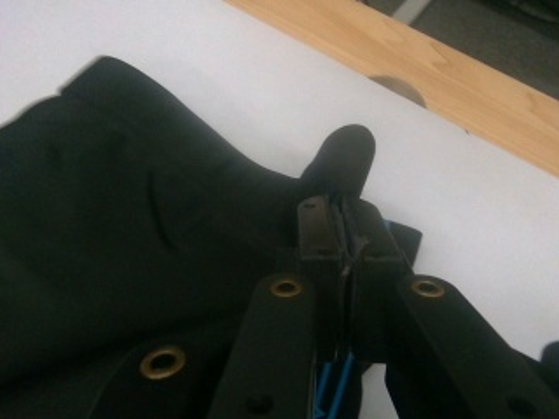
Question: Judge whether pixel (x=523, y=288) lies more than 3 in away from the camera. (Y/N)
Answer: Y.

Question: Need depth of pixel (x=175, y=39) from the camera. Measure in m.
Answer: About 0.22 m.

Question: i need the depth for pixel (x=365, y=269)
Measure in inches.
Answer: About 3 in.

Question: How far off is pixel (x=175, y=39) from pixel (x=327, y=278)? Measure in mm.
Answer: About 194 mm.

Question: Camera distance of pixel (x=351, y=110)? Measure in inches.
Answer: About 8 in.

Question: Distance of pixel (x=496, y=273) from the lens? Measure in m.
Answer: About 0.17 m.

